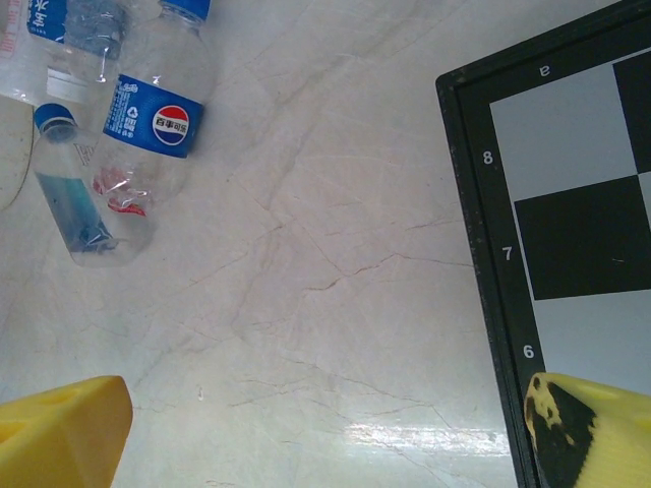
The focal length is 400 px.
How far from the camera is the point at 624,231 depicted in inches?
5.45

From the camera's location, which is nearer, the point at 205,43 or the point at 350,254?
the point at 350,254

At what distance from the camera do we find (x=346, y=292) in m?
0.246

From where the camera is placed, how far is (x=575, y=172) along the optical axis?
0.145 metres

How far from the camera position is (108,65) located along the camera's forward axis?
1.044 ft

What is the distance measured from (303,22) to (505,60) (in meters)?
0.145

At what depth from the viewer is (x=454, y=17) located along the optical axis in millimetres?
204

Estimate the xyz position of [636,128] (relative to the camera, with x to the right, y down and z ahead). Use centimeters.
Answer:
(10.8, -4.0, 13.5)

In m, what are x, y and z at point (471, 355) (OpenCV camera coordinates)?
(0.079, 0.058, 0.208)

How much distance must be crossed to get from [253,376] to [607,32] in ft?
0.894

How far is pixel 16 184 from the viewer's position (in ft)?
1.530

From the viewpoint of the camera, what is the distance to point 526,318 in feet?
0.514

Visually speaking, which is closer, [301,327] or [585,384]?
[585,384]

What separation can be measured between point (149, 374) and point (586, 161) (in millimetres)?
362

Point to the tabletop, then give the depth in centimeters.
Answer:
(336, 305), 25.1 centimeters

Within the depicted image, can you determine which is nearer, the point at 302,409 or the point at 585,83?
the point at 585,83

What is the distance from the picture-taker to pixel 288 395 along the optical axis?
0.275 meters

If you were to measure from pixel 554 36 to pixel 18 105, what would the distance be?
512 millimetres

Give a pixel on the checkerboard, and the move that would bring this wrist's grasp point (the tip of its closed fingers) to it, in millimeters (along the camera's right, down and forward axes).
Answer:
[570,153], offset (90, -69, 53)
